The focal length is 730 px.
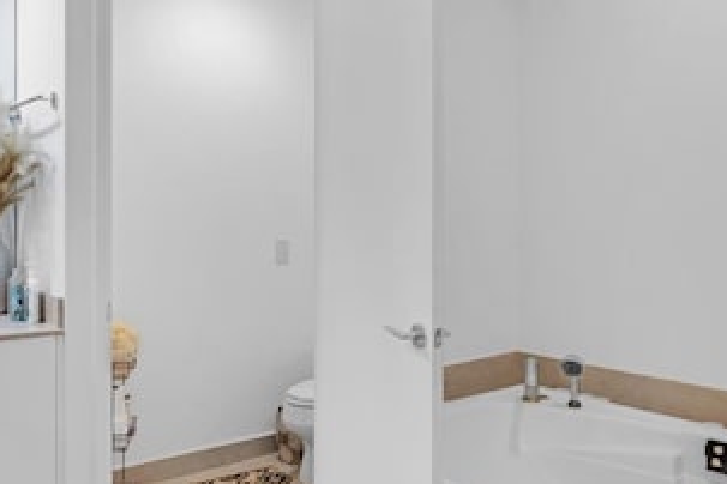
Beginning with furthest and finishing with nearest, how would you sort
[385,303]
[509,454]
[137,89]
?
1. [137,89]
2. [509,454]
3. [385,303]

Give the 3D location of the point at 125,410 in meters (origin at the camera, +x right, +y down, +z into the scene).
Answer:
(-0.96, 0.68, 2.85)

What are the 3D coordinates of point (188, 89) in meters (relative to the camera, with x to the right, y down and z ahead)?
(-0.82, -0.71, 3.33)

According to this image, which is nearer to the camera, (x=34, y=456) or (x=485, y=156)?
(x=34, y=456)

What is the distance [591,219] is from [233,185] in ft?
5.34

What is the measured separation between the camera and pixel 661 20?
2.69 m

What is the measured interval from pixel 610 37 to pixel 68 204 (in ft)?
6.74

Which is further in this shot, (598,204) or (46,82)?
(598,204)

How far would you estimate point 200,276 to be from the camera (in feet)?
11.2

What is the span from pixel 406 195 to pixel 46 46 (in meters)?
1.33

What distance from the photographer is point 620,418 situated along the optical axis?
259 centimetres

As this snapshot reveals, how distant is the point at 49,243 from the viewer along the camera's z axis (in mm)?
2412

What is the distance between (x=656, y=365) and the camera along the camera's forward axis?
2.72 metres

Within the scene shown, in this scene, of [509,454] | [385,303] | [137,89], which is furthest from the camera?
[137,89]

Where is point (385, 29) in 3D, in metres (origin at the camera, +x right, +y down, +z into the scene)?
(0.06, -0.63, 2.18)

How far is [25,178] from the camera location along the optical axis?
247 centimetres

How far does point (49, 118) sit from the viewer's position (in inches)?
93.5

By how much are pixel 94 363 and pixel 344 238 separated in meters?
0.93

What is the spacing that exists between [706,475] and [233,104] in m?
2.45

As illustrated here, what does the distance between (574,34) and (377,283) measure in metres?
1.40

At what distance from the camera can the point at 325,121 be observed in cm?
250

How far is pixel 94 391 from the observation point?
2362 mm

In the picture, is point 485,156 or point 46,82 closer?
point 46,82
